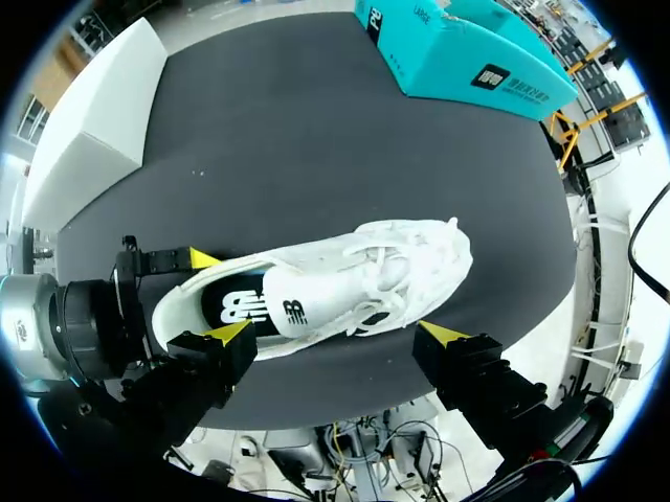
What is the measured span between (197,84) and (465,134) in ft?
1.419

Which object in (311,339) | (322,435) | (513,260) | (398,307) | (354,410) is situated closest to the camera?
(311,339)

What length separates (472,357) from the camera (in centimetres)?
6.2

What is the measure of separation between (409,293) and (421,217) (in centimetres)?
11.7

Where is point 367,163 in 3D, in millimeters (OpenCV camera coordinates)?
(38, -96, 245)

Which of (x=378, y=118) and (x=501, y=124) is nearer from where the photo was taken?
(x=378, y=118)

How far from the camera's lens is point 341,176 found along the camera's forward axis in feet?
0.794

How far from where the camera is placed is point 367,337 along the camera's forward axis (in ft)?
0.763

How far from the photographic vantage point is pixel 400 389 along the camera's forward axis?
0.232 meters

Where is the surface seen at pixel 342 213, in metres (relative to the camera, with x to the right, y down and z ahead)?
(0.008, -0.035, 0.239)

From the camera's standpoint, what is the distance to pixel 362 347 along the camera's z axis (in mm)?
231

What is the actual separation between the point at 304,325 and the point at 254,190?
0.164m

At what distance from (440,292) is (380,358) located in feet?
0.356

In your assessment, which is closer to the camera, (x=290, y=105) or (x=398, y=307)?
(x=398, y=307)

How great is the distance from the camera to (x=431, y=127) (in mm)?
257

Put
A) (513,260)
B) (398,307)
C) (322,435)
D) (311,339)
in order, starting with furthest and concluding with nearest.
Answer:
(322,435), (513,260), (398,307), (311,339)

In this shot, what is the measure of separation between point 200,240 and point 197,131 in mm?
155

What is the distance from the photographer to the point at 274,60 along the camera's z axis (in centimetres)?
24.7

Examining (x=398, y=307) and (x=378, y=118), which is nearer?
(x=398, y=307)

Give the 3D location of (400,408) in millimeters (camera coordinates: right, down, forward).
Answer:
(279, 699, 735)

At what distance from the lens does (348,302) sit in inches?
5.63

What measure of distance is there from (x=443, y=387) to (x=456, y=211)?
0.235m

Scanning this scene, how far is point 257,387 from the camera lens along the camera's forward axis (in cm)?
21.8
